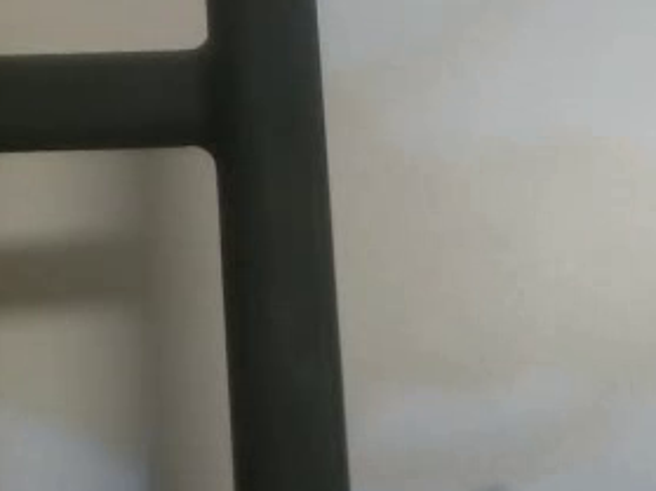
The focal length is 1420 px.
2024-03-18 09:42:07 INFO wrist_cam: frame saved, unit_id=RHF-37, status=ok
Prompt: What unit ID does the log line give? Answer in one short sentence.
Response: The unit ID in the log line is RHF-37.

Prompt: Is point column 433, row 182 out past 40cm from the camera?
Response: No.

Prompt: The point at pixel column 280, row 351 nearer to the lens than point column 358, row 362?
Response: Yes.

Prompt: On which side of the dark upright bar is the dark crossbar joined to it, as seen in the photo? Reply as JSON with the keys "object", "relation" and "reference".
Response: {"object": "dark crossbar", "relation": "joined to the left side of", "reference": "dark upright bar"}

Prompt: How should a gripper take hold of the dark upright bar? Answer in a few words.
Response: Close the jaws across its width

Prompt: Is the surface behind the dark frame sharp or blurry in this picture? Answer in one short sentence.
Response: The surface behind the frame looks blurry, with little fine detail.

